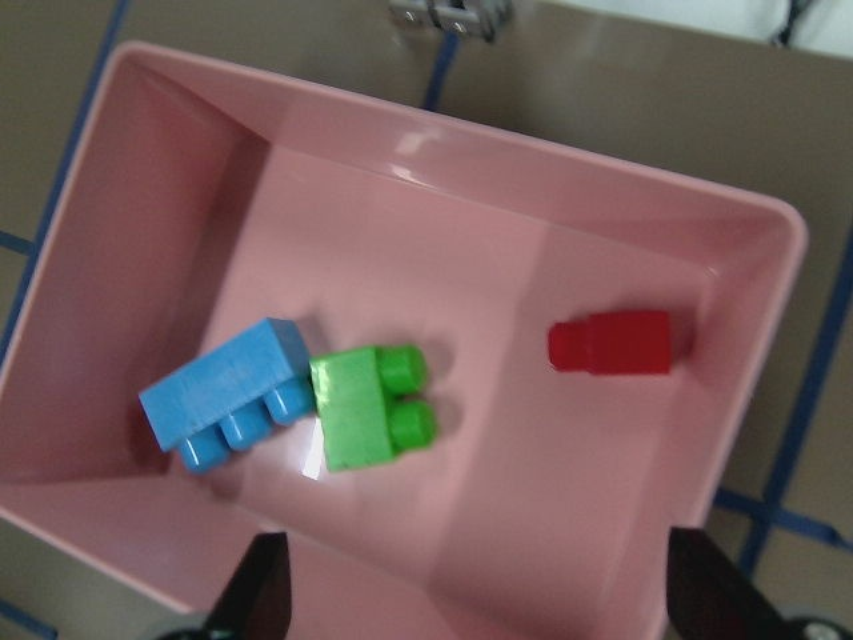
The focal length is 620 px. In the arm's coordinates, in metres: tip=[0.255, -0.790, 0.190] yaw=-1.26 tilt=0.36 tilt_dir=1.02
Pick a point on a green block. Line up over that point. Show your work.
Green block: pixel (371, 426)
Going straight down, the gripper lands at: (535, 477)
Gap right in the image ≈ -0.081 m
Gap up in the image ≈ 0.029 m
Image right, in the arm's axes = (cos(yaw), sin(yaw)) = (cos(-1.26), sin(-1.26)) = (0.306, -0.952)
Image up, in the arm's axes = (-sin(yaw), cos(yaw)) = (0.952, 0.306)
Move = gap right · image right + gap up · image up = -0.081 · (0.306, -0.952) + 0.029 · (0.952, 0.306) = (0.003, 0.086) m
Target = tip + move = (0.255, -0.790) + (0.003, 0.086) = (0.258, -0.704) m
Length of the move = √(0.003² + 0.086²) = 0.086 m
Lined up before moving (within 0.02 m)? 0.086 ≥ 0.02, so no
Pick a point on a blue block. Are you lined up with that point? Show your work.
Blue block: pixel (220, 403)
Going straight down, the gripper lands at: (535, 477)
Gap right in the image ≈ -0.171 m
Gap up in the image ≈ 0.043 m
Image right, in the arm's axes = (cos(yaw), sin(yaw)) = (cos(-1.26), sin(-1.26)) = (0.306, -0.952)
Image up, in the arm's axes = (-sin(yaw), cos(yaw)) = (0.952, 0.306)
Move = gap right · image right + gap up · image up = -0.171 · (0.306, -0.952) + 0.043 · (0.952, 0.306) = (-0.011, 0.176) m
Target = tip + move = (0.255, -0.790) + (-0.011, 0.176) = (0.244, -0.614) m
Length of the move = √((-0.011)² + 0.176²) = 0.176 m
Lined up (within 0.02 m)? 0.176 ≥ 0.02, so no
